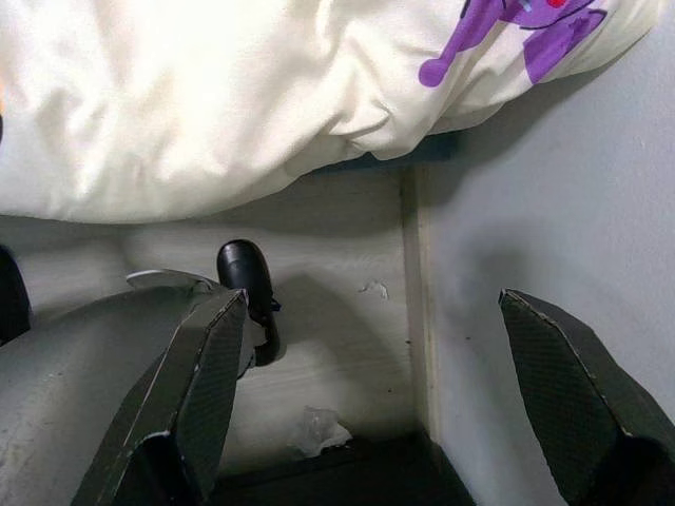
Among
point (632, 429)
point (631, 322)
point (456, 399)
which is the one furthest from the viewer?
point (456, 399)

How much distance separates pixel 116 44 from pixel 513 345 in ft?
0.63

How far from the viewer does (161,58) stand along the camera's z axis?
18.3 cm

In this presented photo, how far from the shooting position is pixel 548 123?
0.34 meters

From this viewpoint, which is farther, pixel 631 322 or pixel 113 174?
pixel 631 322

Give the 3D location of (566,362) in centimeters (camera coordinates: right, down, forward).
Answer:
(4.4, 2.2, 8.2)

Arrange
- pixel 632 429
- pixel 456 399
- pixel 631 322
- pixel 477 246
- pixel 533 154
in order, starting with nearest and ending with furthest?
pixel 632 429
pixel 631 322
pixel 533 154
pixel 477 246
pixel 456 399

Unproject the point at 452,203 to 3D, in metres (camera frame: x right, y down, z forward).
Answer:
(0.146, -0.056, 0.536)

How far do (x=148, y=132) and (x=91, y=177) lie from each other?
3.7 centimetres

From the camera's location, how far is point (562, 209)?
0.34m

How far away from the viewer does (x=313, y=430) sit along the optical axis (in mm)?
728

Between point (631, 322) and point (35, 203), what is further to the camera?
point (631, 322)

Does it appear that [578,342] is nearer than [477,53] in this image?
Yes

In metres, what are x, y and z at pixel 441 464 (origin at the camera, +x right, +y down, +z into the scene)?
(0.174, 0.358, 0.708)

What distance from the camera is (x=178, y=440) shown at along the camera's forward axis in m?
0.07

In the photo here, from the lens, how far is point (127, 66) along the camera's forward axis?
18.4cm

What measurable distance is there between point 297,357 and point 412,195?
0.32 m

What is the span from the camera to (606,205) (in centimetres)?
29.1

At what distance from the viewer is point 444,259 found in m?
0.59

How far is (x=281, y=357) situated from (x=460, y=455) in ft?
1.03

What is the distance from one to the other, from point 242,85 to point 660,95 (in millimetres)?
233

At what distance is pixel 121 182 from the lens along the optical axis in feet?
0.66

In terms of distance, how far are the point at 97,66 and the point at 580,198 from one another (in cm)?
31.5
